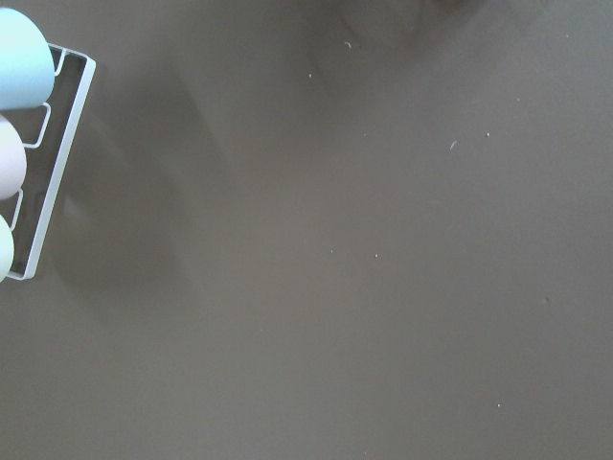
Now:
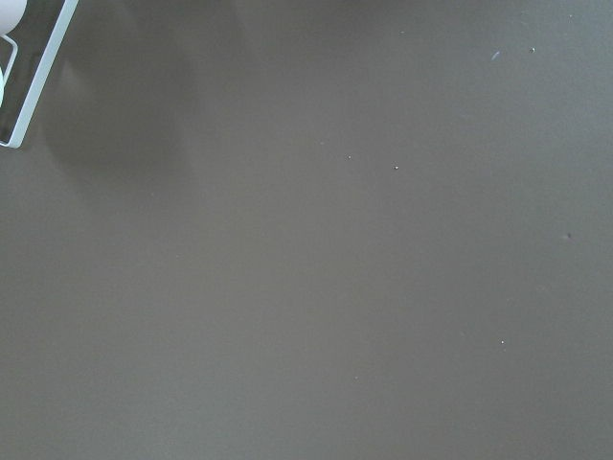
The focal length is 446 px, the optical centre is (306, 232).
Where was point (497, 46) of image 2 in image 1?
[454, 135]
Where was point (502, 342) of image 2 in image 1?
[497, 408]
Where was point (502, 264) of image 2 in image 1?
[487, 335]
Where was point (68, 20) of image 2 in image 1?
[65, 159]
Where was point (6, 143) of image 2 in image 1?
[22, 275]
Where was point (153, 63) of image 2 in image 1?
[145, 188]
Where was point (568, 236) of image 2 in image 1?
[545, 301]
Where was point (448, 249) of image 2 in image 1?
[434, 326]
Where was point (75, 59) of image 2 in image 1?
[75, 193]
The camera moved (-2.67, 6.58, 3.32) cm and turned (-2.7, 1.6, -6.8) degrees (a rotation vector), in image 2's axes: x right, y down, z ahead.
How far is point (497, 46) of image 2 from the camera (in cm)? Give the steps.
In image 1: (454, 135)
Lens distortion: small
Without the rotation = (454, 135) rotated by (2.7, -1.6, 6.8) degrees = (453, 131)
Disparity in y = 131 - 46 = 85 px
Pixels from centre = 131 - 232 = -101 px
Depth = (focal length · move down - pixels from centre · move ahead) / disparity = (446 · 6.58 - (-101) · 3.32) / 85 = (2934.68 - (-335.32)) / 85 = 3270 / 85 = 38.5 cm
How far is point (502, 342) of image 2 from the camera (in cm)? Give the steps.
In image 1: (497, 408)
Lens distortion: small
Without the rotation = (497, 408) rotated by (2.7, -1.6, 6.8) degrees = (459, 402)
Disparity in y = 402 - 342 = 60 px
Pixels from centre = 402 - 232 = 170 px
Depth = (focal length · move down - pixels from centre · move ahead) / disparity = (446 · 6.58 - 170 · 3.32) / 60 = (2934.68 - 564.4) / 60 = 2370.28 / 60 = 39.5 cm
